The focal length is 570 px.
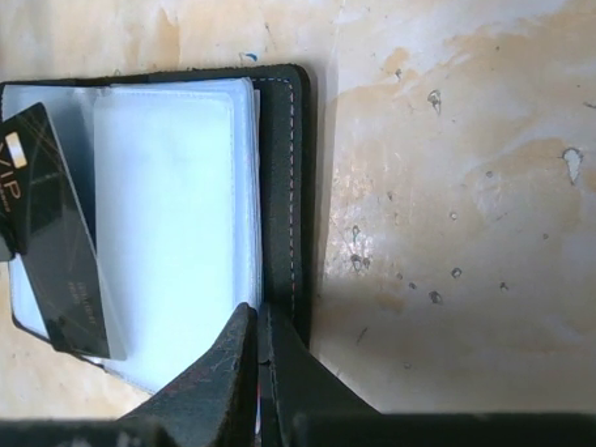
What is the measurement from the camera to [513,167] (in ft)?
0.371

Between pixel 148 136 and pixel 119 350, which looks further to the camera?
pixel 119 350

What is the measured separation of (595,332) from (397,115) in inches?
2.32

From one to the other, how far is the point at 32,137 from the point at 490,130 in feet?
0.467

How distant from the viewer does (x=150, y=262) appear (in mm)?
168

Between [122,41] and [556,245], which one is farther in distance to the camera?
[122,41]

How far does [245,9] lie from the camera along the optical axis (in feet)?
0.490

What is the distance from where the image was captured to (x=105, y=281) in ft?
0.598

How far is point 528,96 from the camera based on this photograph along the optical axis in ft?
0.360

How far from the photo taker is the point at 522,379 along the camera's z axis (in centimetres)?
11.6

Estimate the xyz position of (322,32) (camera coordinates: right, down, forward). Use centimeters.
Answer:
(0.6, -4.5, 13.6)

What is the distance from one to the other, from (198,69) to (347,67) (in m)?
0.047

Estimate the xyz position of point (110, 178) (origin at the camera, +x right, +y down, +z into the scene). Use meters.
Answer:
(-0.059, -0.014, 0.175)

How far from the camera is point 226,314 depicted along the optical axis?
0.154 m

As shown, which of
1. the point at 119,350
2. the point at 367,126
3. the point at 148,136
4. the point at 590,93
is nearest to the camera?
the point at 590,93

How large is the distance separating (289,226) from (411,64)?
0.047m

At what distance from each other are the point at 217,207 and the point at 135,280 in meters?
0.044

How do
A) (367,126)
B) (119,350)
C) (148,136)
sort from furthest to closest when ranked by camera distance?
1. (119,350)
2. (148,136)
3. (367,126)

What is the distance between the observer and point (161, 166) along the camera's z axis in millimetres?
160

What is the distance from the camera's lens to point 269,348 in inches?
4.34

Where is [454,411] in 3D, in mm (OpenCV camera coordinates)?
(35, 42, 126)

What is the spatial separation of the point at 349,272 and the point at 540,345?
0.046 meters
